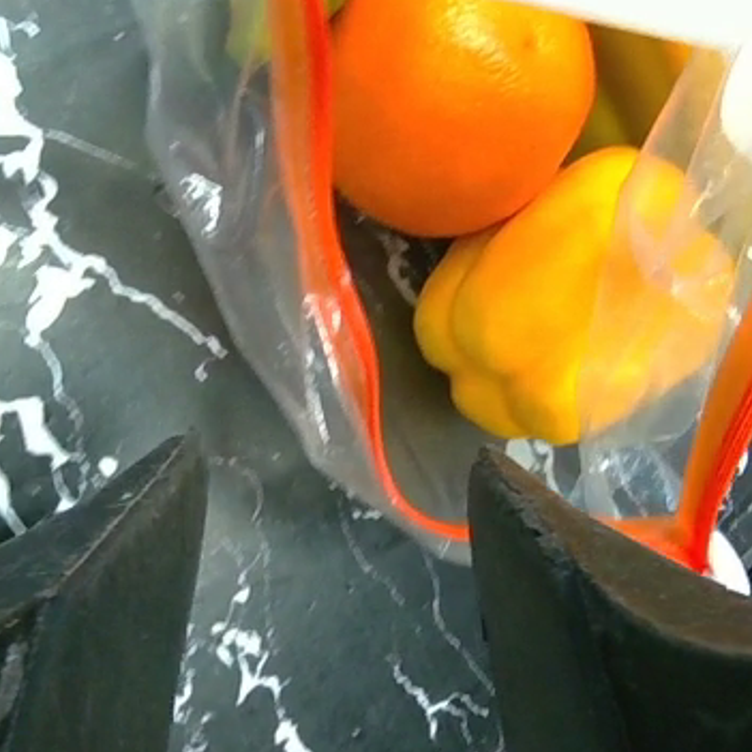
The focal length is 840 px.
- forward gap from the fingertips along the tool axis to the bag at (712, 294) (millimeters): 43
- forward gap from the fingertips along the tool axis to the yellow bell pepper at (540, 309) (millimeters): 69
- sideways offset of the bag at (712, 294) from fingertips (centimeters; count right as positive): 8.0
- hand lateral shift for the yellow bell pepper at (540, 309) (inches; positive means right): 2.1
